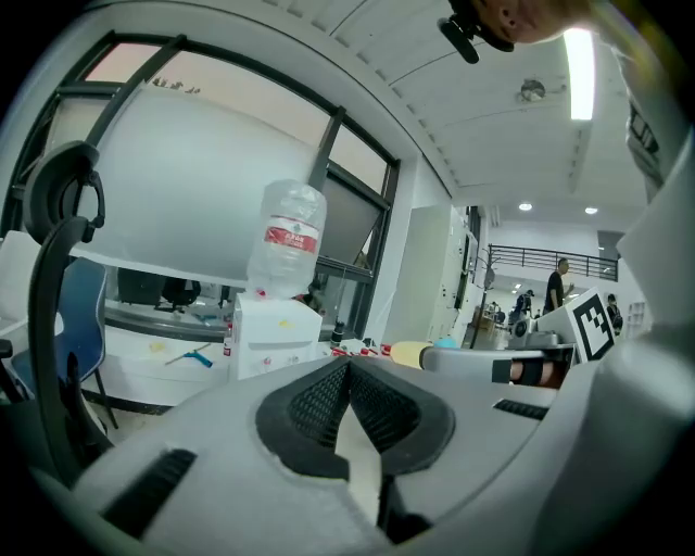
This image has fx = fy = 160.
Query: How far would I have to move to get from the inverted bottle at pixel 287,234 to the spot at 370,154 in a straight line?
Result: 1.64 m
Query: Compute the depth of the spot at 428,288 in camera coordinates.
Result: 1.27 m
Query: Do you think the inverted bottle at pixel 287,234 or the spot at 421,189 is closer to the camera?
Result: the inverted bottle at pixel 287,234
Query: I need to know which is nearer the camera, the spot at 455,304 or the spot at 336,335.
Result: the spot at 336,335
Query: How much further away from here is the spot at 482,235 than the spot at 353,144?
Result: 3.73 m
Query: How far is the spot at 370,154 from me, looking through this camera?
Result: 1.56 m
